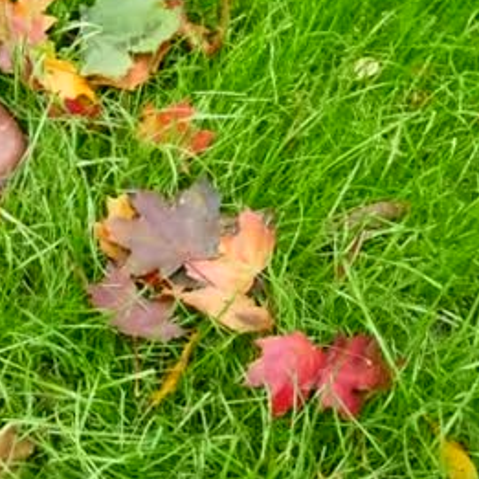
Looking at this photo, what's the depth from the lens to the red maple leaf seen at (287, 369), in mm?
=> 1585
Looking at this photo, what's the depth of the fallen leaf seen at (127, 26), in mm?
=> 1867
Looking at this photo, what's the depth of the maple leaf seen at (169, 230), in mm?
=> 1692
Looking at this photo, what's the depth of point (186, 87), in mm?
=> 1823
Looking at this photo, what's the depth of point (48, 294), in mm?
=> 1665
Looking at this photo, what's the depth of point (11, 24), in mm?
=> 1860
